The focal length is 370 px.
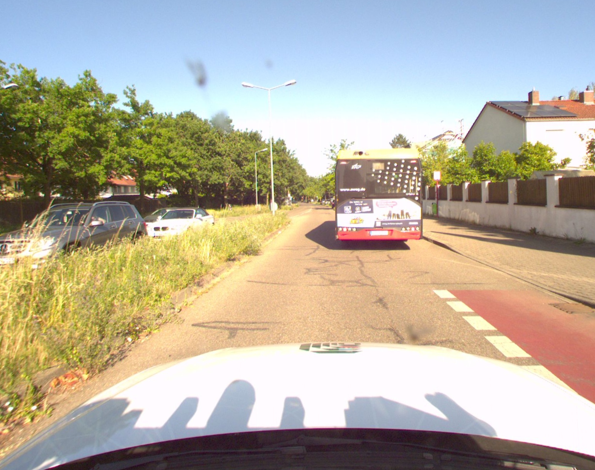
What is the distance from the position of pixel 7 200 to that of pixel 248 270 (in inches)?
1137

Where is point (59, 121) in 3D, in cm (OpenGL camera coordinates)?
(-1479, 709, -2407)

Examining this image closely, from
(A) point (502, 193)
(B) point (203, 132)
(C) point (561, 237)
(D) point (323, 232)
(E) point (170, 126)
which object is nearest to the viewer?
(C) point (561, 237)

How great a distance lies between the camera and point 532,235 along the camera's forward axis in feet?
40.3

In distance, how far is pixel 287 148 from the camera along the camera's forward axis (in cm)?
5505

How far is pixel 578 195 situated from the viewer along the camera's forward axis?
10.3m

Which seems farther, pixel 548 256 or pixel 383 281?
pixel 548 256

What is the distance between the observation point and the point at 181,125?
48676 millimetres

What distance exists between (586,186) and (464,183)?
367 inches

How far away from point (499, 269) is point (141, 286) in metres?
7.07

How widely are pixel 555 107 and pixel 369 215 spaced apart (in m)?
21.2

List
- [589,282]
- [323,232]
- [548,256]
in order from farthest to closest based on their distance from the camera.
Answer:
[323,232], [548,256], [589,282]

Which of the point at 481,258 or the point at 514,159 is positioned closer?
the point at 481,258

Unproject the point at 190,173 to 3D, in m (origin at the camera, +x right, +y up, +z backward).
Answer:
(-11.90, 6.96, -42.89)

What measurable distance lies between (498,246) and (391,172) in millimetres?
3905

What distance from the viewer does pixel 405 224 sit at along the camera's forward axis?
10.4 metres

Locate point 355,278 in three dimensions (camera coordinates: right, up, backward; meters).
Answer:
(1.17, -0.83, -7.47)

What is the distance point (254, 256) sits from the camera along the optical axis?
10559 mm

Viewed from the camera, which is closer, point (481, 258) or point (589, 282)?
point (589, 282)

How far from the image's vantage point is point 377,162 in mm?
10394

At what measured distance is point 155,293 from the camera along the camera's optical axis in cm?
542

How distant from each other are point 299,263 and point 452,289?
3.92 meters

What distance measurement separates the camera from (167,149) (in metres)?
38.2
